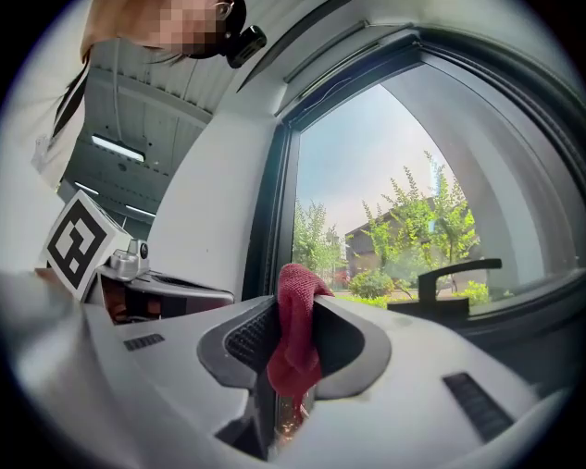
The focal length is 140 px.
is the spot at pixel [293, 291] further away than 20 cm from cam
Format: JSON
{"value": false}
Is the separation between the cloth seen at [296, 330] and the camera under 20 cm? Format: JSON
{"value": true}
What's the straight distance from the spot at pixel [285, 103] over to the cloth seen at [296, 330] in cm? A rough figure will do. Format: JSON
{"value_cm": 83}
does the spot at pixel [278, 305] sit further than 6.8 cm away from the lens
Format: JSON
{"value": true}
